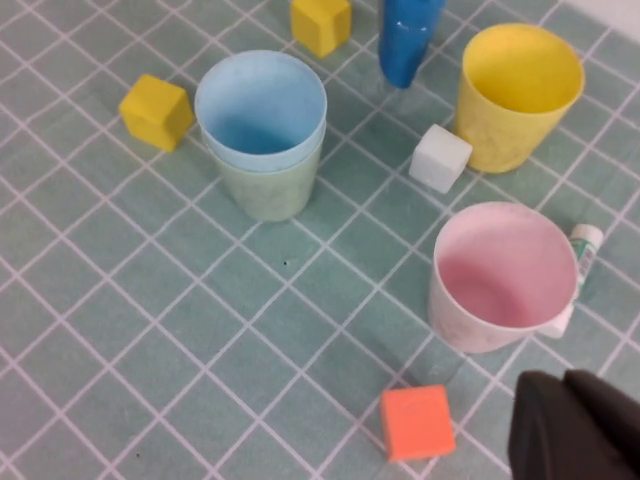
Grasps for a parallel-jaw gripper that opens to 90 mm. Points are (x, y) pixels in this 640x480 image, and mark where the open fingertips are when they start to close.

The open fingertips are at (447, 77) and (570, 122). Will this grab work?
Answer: Yes

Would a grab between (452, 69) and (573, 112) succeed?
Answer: Yes

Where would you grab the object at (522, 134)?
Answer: [[447, 76], [565, 131]]

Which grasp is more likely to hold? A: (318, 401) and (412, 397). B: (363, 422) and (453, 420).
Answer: B

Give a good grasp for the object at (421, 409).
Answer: [[362, 432], [457, 423]]

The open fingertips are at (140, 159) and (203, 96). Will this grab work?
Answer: Yes

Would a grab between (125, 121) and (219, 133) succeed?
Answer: No

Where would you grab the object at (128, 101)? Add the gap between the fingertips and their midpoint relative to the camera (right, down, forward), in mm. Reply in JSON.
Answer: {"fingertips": [[111, 110], [215, 112]], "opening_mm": 82, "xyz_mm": [-118, -109, 482]}

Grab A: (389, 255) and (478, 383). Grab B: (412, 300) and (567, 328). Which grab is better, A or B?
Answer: B

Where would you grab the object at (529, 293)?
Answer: [[429, 238], [557, 328]]

